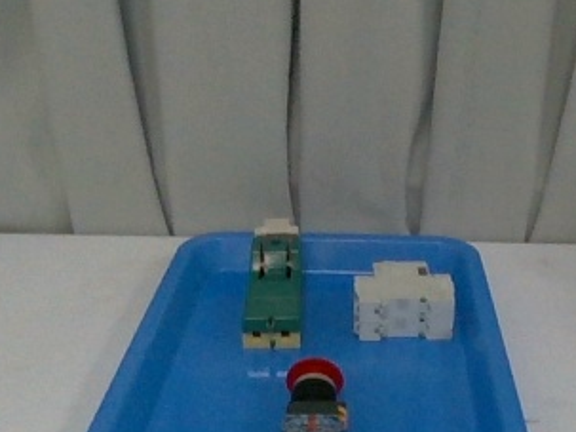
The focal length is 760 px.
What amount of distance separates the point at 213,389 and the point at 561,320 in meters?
0.29

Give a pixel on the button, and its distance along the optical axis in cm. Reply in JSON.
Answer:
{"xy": [316, 415], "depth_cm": 45.1}

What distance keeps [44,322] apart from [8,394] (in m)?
0.09

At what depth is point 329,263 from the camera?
0.68 metres

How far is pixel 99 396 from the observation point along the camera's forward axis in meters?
0.53

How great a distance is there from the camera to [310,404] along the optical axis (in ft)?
1.52

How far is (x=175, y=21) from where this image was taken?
2.094ft

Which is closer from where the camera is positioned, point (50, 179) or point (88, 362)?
point (88, 362)

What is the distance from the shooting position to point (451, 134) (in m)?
0.66

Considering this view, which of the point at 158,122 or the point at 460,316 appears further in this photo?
the point at 158,122

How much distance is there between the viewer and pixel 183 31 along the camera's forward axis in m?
0.64

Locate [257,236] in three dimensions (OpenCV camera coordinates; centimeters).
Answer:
(-2.4, 1.8, 64.3)

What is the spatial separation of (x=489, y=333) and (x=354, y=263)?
0.17 meters

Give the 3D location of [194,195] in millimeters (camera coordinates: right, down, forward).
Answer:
(-84, -18, 713)

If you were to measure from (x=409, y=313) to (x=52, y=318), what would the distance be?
0.29m

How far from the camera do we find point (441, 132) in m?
0.66

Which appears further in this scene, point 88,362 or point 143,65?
point 143,65

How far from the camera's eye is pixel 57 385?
54.3 cm
